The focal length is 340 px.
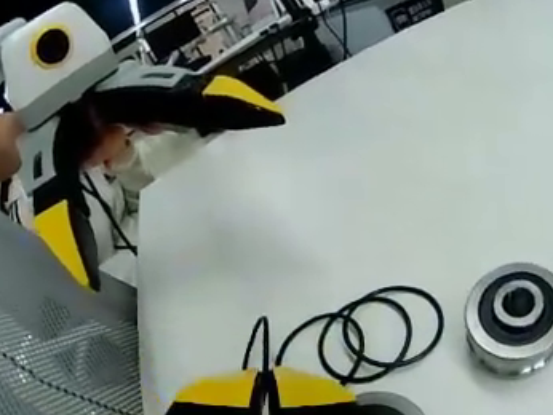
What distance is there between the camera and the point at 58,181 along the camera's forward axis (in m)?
0.149

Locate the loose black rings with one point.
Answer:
[374, 331]

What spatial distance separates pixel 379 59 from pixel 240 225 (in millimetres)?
378

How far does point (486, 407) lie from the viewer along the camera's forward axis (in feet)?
0.283

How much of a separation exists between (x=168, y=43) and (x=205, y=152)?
314.1 cm

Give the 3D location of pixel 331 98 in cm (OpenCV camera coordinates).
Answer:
(7.5, -14.6, 43.4)

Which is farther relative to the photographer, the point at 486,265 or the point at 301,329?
the point at 301,329

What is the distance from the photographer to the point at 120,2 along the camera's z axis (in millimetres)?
3744

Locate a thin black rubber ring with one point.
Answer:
[253, 340]

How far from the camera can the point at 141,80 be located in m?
0.195

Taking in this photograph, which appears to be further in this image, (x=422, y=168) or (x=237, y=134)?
(x=237, y=134)

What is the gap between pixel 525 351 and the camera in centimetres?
8.2

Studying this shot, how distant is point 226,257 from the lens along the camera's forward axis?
0.246m

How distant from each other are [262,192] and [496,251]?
8.10 inches

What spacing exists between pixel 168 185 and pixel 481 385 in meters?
0.444

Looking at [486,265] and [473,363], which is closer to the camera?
[473,363]

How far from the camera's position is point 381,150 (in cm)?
26.1

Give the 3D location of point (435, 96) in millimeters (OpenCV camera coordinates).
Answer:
(156, -107, 292)

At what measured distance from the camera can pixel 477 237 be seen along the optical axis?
14.9 centimetres
